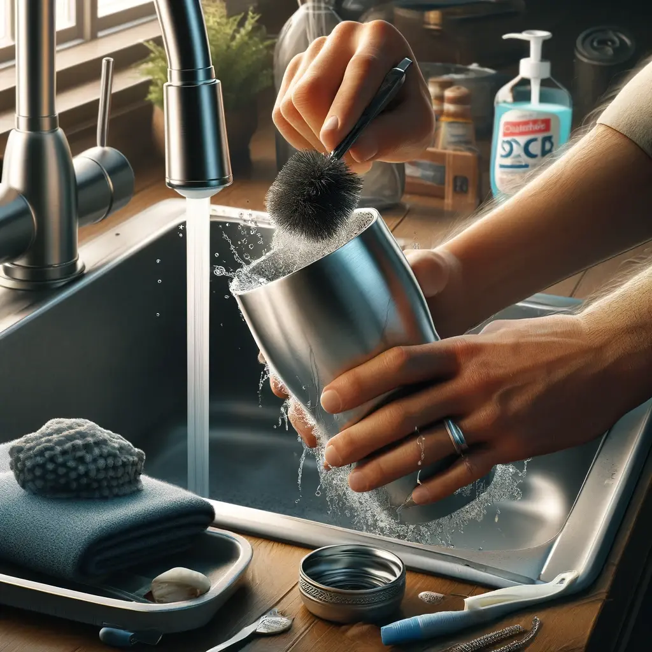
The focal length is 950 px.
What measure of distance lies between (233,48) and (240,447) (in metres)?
0.62

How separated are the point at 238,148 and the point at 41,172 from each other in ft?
1.85

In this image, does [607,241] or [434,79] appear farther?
[434,79]

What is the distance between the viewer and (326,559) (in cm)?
54

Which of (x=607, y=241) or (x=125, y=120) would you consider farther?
(x=125, y=120)

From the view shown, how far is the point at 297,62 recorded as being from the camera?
0.77m

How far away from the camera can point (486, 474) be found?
1.93ft

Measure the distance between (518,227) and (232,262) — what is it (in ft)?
1.39

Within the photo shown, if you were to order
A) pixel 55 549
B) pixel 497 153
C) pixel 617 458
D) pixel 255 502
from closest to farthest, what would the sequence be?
pixel 55 549 < pixel 617 458 < pixel 255 502 < pixel 497 153

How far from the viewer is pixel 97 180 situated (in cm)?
91

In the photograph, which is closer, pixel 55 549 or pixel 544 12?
pixel 55 549

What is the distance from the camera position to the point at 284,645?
1.60 ft

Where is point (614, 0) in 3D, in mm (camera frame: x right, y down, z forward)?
(384, -433, 1259)

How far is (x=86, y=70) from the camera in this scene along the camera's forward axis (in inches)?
52.6

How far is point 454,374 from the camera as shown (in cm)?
57

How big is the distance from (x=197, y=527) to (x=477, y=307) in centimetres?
32

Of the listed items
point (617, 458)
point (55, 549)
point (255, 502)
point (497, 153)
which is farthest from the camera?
point (497, 153)

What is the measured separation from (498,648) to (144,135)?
103 centimetres

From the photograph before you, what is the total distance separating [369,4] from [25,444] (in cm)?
93

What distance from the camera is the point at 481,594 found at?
1.76ft

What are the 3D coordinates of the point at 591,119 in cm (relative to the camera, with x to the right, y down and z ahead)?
(36, -28, 127)

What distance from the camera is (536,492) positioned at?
93cm

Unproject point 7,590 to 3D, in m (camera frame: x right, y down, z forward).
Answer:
(-0.17, 0.14, 0.51)
